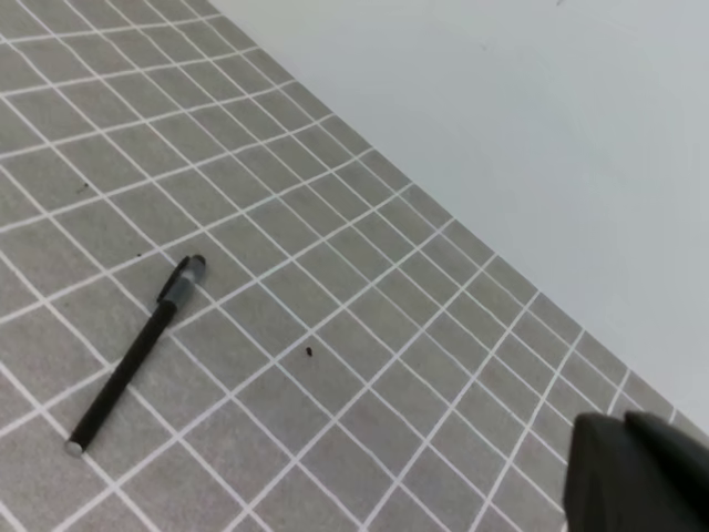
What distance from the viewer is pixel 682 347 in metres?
0.534

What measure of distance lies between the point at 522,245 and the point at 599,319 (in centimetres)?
8.8

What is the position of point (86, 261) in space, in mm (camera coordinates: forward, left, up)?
(369, 139, 13)

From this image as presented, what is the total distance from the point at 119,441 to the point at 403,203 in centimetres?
32.7

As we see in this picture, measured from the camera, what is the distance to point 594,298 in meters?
0.555

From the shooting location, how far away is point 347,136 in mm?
587

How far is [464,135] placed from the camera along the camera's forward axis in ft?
1.803

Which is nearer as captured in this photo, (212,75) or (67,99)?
(67,99)

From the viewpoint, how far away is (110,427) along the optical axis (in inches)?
12.31

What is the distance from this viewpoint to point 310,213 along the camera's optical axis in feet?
1.620

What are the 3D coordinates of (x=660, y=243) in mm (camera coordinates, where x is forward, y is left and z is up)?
(507, -238, 31)

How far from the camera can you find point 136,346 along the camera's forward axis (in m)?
0.341

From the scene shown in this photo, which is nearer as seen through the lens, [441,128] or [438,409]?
[438,409]

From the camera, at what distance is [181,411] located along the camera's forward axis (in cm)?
33.6

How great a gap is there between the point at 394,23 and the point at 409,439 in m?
0.330

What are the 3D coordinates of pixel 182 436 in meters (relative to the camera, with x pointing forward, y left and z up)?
(0.327, 0.077, -0.073)

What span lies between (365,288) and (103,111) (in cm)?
21.4

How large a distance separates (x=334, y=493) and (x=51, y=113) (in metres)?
0.294

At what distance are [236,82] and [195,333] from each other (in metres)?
0.267

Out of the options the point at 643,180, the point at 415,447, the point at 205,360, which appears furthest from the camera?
the point at 643,180

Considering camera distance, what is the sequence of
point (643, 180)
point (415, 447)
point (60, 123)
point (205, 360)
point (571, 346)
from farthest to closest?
point (571, 346), point (643, 180), point (60, 123), point (415, 447), point (205, 360)

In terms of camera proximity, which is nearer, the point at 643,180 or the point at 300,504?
the point at 300,504

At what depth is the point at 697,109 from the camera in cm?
45.5
